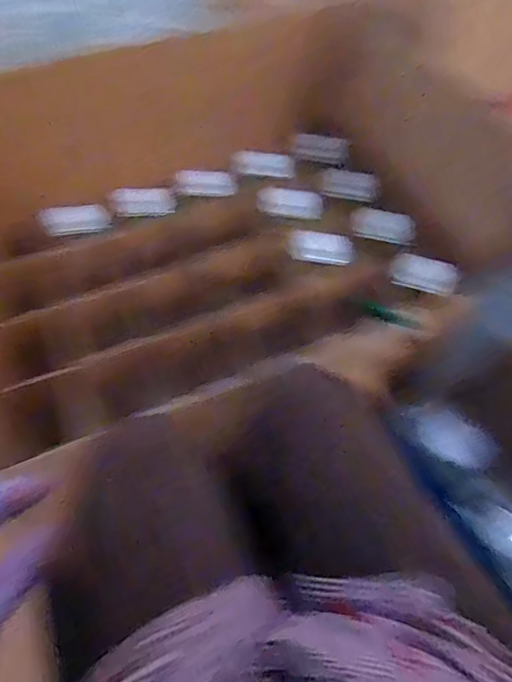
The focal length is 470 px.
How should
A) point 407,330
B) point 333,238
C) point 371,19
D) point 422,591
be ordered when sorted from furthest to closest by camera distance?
1. point 371,19
2. point 333,238
3. point 407,330
4. point 422,591

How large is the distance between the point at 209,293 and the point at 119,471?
328mm

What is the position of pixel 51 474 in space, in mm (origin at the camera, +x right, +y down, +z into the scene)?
(-221, 144, 506)

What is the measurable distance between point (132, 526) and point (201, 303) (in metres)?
0.362

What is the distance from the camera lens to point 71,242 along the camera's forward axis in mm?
763

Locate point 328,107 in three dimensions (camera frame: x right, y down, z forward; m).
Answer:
(0.227, -0.735, 1.455)

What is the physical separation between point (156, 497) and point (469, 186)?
1.258m

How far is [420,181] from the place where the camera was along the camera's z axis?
4.717ft

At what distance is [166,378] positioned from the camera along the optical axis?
2.190ft

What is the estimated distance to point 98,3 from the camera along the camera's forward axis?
2.064m

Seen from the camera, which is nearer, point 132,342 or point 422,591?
point 422,591

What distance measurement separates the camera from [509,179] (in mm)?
1260

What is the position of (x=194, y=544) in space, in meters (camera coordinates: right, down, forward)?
(-0.071, 0.235, 0.544)

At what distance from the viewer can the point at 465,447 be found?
68.8cm

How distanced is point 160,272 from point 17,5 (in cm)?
205.3

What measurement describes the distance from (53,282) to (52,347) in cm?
11.7

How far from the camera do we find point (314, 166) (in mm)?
752

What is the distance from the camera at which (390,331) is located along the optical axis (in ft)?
2.039

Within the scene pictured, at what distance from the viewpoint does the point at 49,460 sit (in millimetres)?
509

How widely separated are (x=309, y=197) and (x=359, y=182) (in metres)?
0.091

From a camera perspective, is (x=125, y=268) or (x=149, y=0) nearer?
(x=125, y=268)

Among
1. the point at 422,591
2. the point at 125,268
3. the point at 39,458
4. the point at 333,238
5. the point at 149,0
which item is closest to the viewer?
the point at 422,591
